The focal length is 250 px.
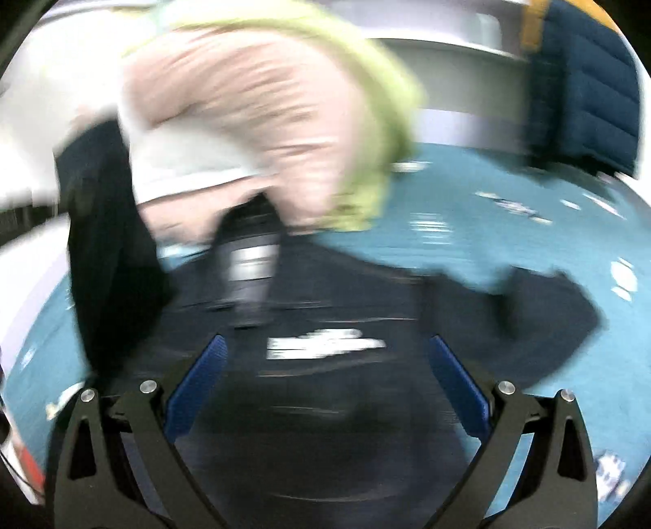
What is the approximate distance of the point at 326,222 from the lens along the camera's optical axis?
44.0 centimetres

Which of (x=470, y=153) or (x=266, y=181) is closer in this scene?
(x=266, y=181)

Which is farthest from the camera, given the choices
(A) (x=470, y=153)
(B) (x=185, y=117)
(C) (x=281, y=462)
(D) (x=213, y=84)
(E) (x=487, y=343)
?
(A) (x=470, y=153)

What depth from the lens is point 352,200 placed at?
0.435m

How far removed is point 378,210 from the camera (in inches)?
18.98

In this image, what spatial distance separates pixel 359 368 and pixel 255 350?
0.114m

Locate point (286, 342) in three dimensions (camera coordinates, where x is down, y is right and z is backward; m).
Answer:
(0.084, -0.041, -0.266)

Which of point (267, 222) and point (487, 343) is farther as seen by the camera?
point (267, 222)

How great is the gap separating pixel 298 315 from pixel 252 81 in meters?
0.345

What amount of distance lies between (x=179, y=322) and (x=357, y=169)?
0.374 metres

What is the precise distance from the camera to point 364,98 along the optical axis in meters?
0.370

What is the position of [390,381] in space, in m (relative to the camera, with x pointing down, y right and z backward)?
(0.110, 0.063, -0.216)

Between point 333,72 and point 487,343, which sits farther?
point 333,72

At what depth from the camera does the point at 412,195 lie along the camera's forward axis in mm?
524

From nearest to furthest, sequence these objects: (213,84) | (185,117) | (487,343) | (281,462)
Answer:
1. (281,462)
2. (487,343)
3. (213,84)
4. (185,117)

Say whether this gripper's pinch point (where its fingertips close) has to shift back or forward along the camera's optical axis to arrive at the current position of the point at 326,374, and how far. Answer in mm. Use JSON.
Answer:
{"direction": "forward", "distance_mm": 102}

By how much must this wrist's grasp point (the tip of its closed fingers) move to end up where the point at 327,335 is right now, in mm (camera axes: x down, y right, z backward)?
(39, 3, -140)

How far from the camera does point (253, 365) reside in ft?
0.809

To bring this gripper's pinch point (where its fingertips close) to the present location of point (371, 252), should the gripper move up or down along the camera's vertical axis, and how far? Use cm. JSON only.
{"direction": "up", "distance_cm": 5.8}

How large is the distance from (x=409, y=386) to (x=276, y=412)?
127 millimetres

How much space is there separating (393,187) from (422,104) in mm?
498

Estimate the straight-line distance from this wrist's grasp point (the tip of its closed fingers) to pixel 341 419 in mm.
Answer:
122

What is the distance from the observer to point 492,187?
527mm

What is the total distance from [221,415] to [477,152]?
105.3 cm

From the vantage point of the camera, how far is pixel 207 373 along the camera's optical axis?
0.293ft

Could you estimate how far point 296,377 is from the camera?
0.765ft

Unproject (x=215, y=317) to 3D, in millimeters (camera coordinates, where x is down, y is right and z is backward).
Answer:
(66, -141, -301)
